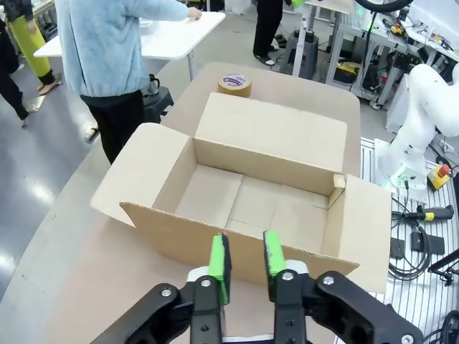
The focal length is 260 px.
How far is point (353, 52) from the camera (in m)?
2.01
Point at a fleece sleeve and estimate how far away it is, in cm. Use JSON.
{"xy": [155, 10], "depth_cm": 71.1}
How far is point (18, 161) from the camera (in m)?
1.65
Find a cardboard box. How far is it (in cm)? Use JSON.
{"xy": [259, 168], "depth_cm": 59.9}
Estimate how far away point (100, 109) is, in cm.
94.7
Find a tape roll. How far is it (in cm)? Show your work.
Pixel: (233, 84)
Edges: (219, 81), (251, 87)
Size in pixels = √((251 − 219)² + (87 − 81)²) = 33 px
Real size ≈ 10.1 cm
Depth = focal length × real size ÷ size in pixels = 260 × 10.1 ÷ 33 = 79.6 cm
